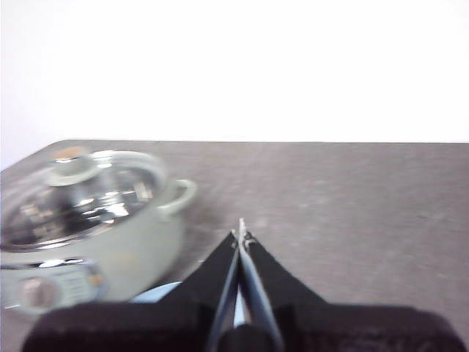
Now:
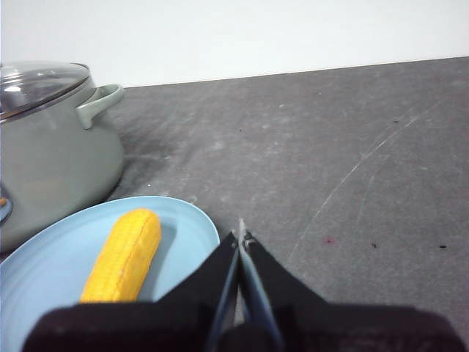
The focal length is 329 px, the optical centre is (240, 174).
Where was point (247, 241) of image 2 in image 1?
on the gripper
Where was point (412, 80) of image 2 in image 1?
[441, 167]
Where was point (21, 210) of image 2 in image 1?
[111, 290]
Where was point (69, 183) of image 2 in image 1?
[146, 266]
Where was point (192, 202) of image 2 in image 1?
hidden
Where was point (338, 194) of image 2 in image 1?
[366, 294]
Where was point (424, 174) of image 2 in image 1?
[443, 283]
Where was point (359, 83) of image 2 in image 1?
[391, 164]
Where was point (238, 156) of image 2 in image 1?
[279, 237]
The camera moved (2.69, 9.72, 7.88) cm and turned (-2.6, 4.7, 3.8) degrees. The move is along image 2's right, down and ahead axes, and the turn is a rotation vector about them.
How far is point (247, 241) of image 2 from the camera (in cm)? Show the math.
Match in image 1: it moves with the camera, so can't triangulate
Estimated depth ≈ 11.6 cm
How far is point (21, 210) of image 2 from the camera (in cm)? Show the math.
Match in image 1: (111, 290)
Lens distortion: small
Corrected for the turn = (111, 290) rotated by (2.6, -4.7, -3.8) degrees = (89, 287)
Disparity in y = 287 - 210 = 77 px
Pixels from centre = 287 - 174 = 113 px
Depth = (focal length · move down - pixels from centre · move ahead) / disparity = (329 · 9.72 - 113 · 7.88) / 77 = (3197.88 - 890.44) / 77 = 2307.44 / 77 = 30.0 cm
